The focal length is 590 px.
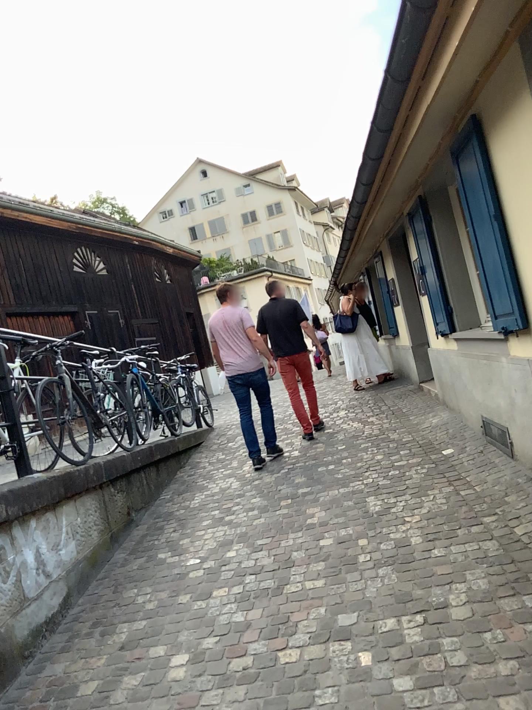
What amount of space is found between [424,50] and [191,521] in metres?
3.55

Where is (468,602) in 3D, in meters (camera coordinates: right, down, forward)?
(0.91, 1.12, 2.66)

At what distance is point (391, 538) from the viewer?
3477mm

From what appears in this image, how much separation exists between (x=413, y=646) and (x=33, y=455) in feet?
8.73

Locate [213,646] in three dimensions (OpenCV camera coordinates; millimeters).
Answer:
(-254, 1389, 2797)

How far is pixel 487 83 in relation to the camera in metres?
2.97

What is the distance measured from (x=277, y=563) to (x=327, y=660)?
1.04 metres

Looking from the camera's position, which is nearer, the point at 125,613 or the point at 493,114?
the point at 493,114

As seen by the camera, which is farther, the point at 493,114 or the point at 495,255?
the point at 495,255

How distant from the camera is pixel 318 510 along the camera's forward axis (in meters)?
4.23

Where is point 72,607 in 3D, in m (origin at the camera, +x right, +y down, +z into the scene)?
(-1.16, 1.52, 3.53)

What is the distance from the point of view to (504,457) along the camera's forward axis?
4402mm

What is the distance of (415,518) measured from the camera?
3670 mm

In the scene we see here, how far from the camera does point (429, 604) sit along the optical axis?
2.70 m

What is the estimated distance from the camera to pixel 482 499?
3.73 metres

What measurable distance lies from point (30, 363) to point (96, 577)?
5.01 feet

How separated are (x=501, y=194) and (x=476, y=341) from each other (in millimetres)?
1411

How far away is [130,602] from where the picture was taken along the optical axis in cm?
345

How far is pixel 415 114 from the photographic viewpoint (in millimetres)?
3508

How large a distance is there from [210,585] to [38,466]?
1.36m
